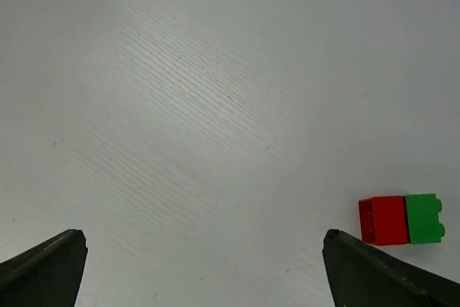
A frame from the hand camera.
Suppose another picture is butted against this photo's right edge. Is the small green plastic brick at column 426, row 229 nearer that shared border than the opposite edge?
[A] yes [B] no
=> A
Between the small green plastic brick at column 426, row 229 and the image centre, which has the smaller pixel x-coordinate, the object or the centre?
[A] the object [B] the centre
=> B
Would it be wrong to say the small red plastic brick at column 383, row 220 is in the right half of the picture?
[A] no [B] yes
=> A
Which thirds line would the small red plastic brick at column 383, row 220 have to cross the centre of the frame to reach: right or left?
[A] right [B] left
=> B
